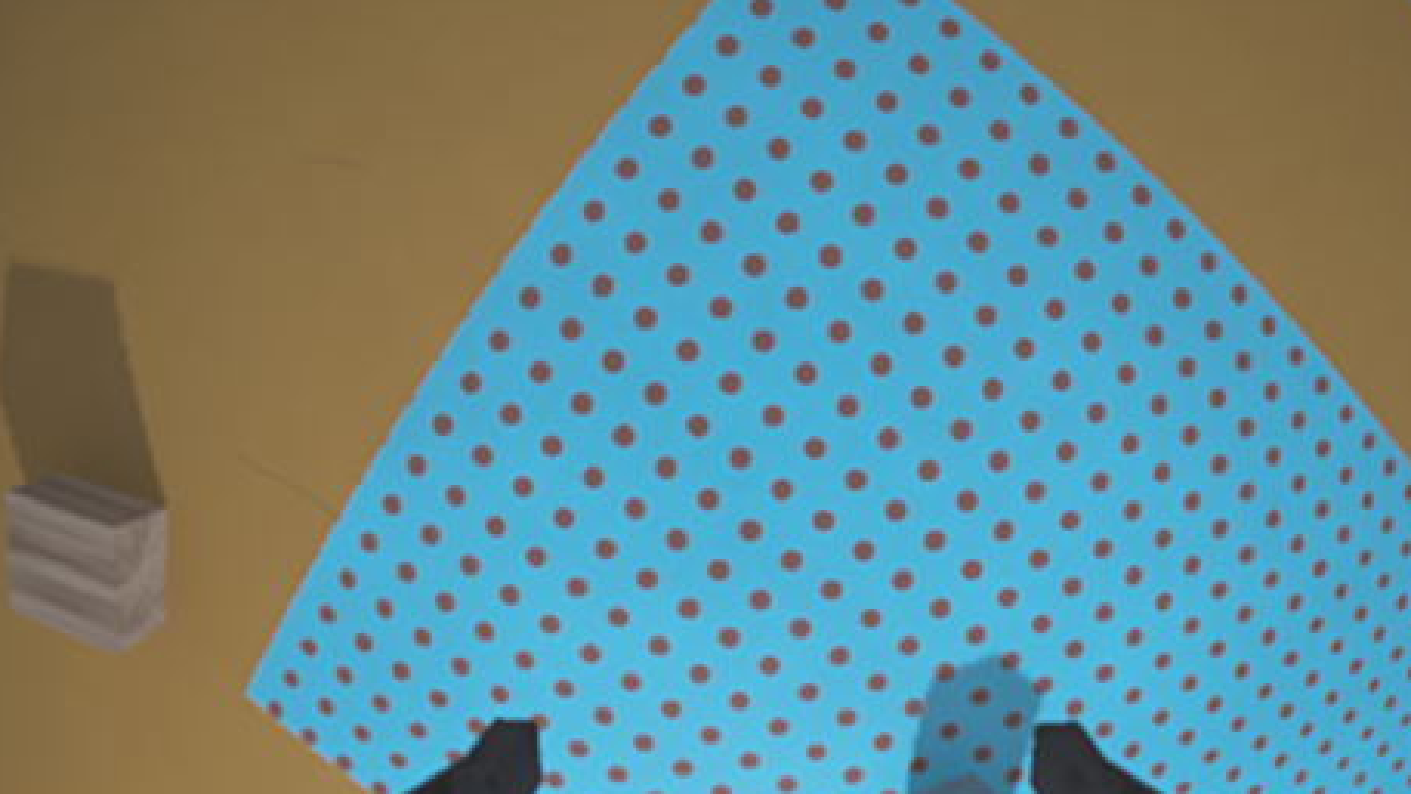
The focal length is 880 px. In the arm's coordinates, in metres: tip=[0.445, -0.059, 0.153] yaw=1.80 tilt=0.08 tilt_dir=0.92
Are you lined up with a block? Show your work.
Block: pixel (87, 560)
Going straight down, the gripper lands at: (772, 611)
Error right in the picture ≈ -0.191 m
Error up in the picture ≈ 0.017 m
Picture right, in the arm's axes = (cos(yaw), sin(yaw)) = (cos(1.80), sin(1.80)) = (-0.227, 0.974)
Picture up, in the arm's axes = (-sin(yaw), cos(yaw)) = (-0.974, -0.227)
Move = error right × picture right + error up × picture up = -0.191 × (-0.227, 0.974) + 0.017 × (-0.974, -0.227) = (0.027, -0.190) m
New position = tip + move = (0.445, -0.059) + (0.027, -0.190) = (0.472, -0.249) m
Distance to move = √(0.027² + (-0.190)²) = 0.192 m
Lined up (within 0.02 m)? 0.192 ≥ 0.02, so no
